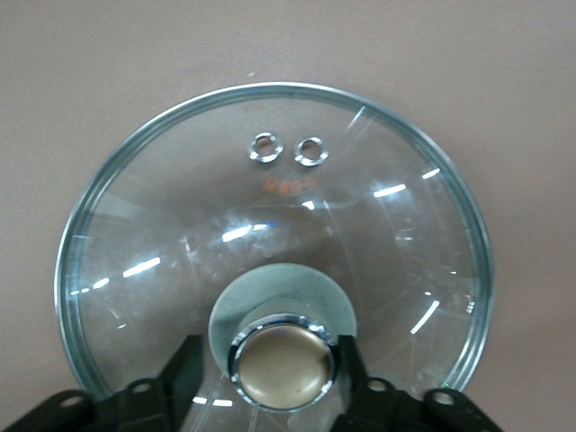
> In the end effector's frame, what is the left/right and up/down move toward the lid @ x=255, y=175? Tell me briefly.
Move the gripper 0.9cm to the left and 8.3cm up.
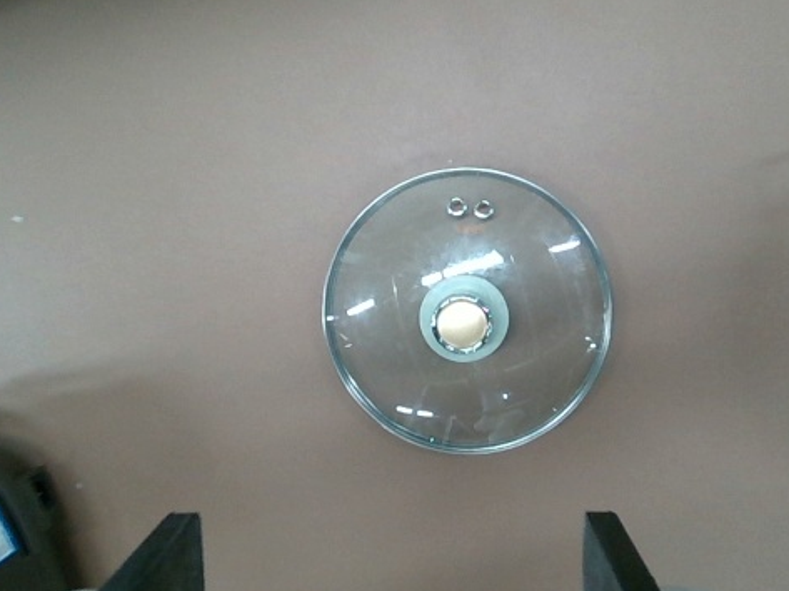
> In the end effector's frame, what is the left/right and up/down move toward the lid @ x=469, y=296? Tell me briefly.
Move the gripper 3.6cm to the right and 2.1cm up.
